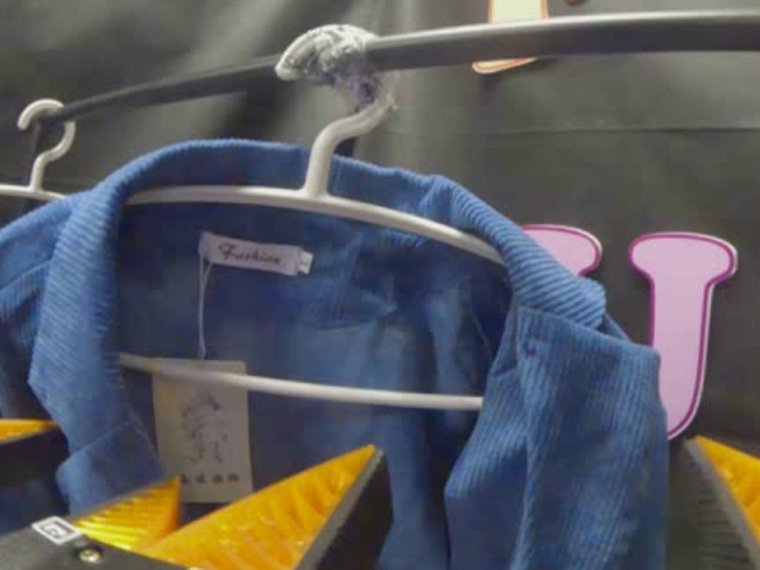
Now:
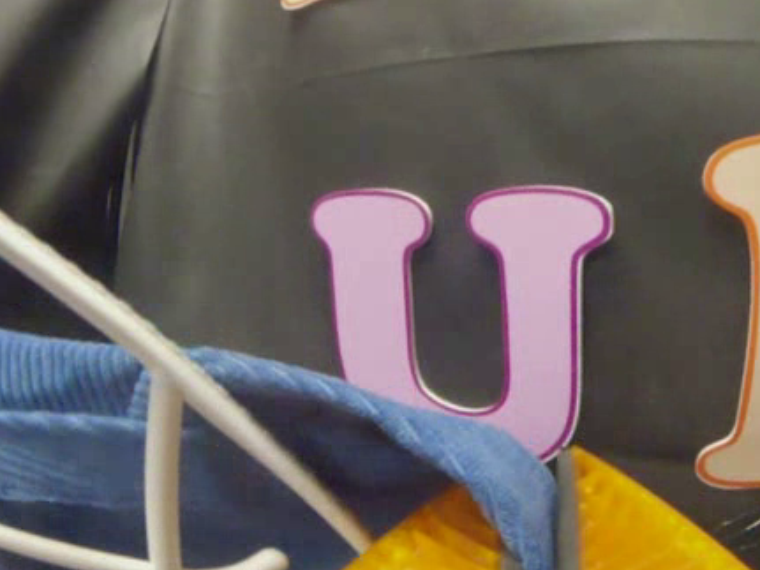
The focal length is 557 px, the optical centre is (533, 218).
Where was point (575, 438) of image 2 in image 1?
[694, 425]
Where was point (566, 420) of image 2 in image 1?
[689, 410]
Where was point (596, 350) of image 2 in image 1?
[717, 355]
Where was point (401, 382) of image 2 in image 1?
hidden
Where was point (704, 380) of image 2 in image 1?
out of view
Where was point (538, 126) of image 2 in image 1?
[687, 188]
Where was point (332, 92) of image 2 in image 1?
[524, 148]
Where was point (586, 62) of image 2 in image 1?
[724, 142]
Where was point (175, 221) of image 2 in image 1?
hidden
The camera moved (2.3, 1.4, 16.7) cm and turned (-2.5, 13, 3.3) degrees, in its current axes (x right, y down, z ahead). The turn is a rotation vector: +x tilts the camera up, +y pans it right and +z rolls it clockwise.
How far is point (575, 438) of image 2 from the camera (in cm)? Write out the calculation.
In image 1: (694, 425)
Lens distortion: too large to triangulate
Estimated depth ≈ 41.5 cm
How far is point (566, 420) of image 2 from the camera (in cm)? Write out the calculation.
In image 1: (689, 410)
Lens distortion: too large to triangulate
Estimated depth ≈ 41.7 cm
